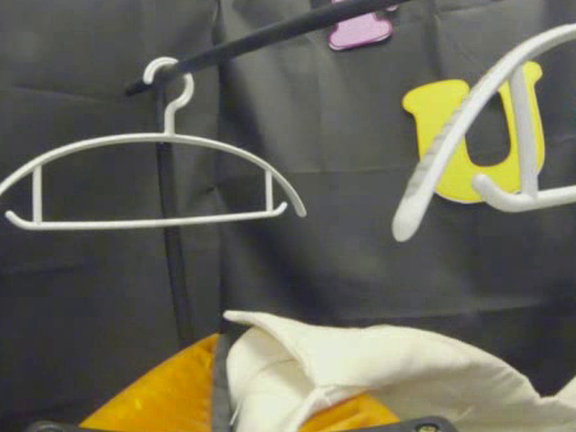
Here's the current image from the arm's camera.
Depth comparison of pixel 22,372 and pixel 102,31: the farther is pixel 102,31.
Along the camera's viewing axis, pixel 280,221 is 0.986 m out.
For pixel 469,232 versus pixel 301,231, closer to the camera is pixel 469,232.
